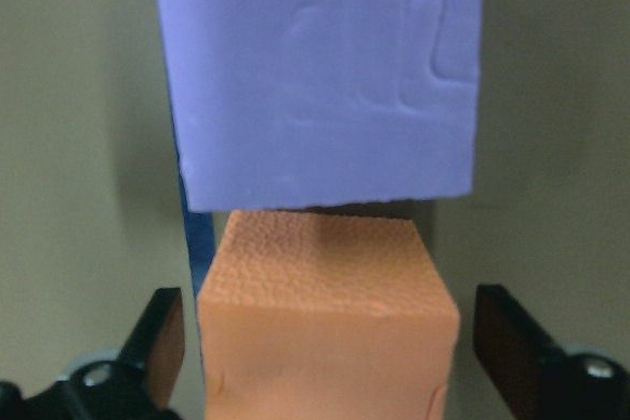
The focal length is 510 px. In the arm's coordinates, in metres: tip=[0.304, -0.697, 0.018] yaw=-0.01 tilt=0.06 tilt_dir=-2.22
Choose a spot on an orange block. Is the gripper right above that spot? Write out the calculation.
Orange block: at (330, 316)
Where the gripper would land: (328, 297)
Gap right in the picture ≈ 0.000 m
Gap up in the picture ≈ 0.019 m (measured parallel to the ground, though from here the point appears below the landing spot)
Picture right, in the arm's axes = (cos(yaw), sin(yaw)) = (cos(-0.01), sin(-0.01)) = (1.000, -0.010)
Picture up, in the arm's axes = (-sin(yaw), cos(yaw)) = (0.010, 1.000)
Move = gap right · picture right + gap up · picture up = 0.000 · (1.000, -0.010) + 0.019 · (0.010, 1.000) = (0.000, 0.019) m
Target = tip + move = (0.304, -0.697) + (0.000, 0.019) = (0.304, -0.678) m
Length of the move = √(0.000² + 0.019²) = 0.019 m
Lined up (within 0.02 m)? 0.019 < 0.02, so yes
